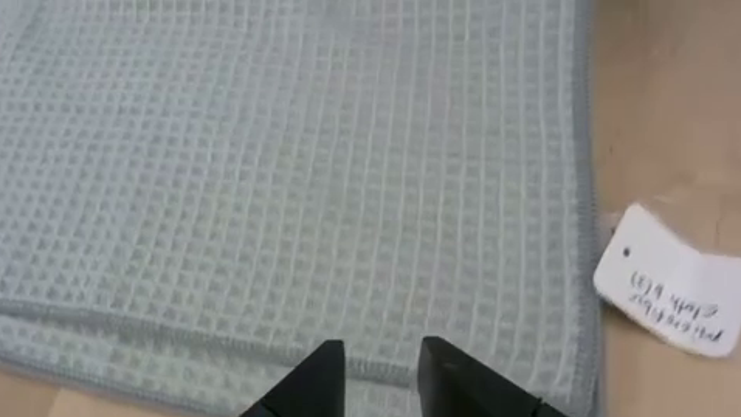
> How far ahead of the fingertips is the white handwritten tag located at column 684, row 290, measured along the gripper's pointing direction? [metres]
About 0.057 m.
